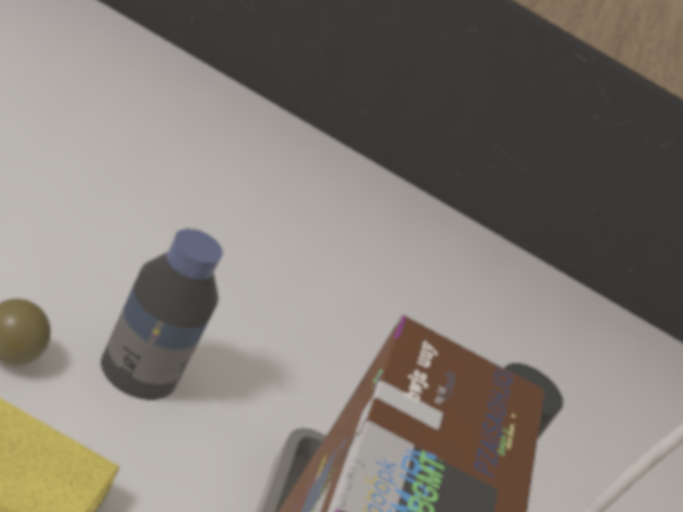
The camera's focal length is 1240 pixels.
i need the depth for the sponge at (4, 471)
25in
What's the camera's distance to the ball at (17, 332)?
28in
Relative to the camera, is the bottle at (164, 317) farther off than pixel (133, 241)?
No
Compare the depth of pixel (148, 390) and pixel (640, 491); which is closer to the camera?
Pixel (148, 390)
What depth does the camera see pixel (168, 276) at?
28in
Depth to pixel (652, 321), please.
44in
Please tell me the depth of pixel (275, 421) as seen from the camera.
31in
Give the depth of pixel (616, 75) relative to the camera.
40in
